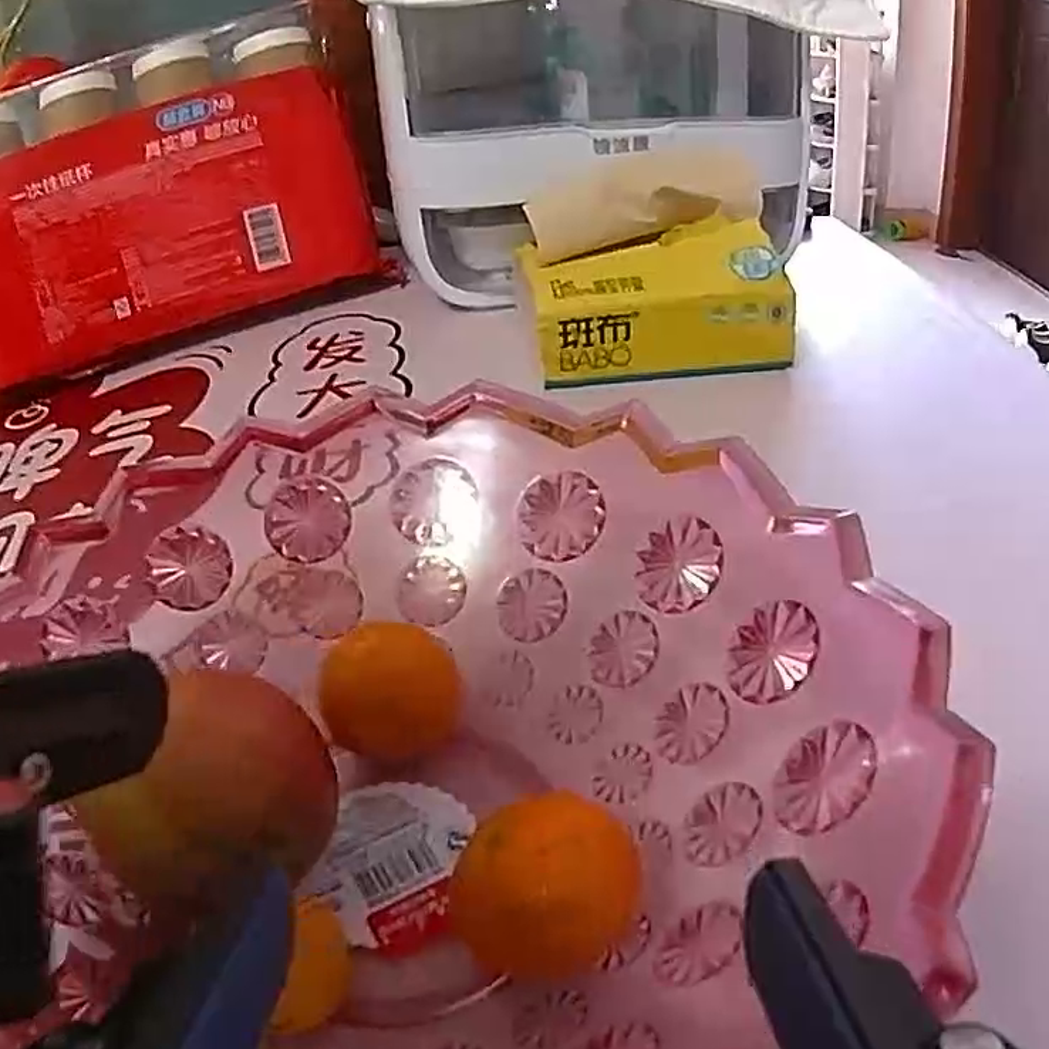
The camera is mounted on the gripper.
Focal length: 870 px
> How wide is the orange at (550, 876) from the gripper's point of view?
A: 244 mm
B: 78 mm
C: 44 mm
D: 138 mm
C
> Between the yellow tissue box at (692, 299) and the apple at (242, 781), which is nearer the lens?
A: the yellow tissue box
B: the apple
B
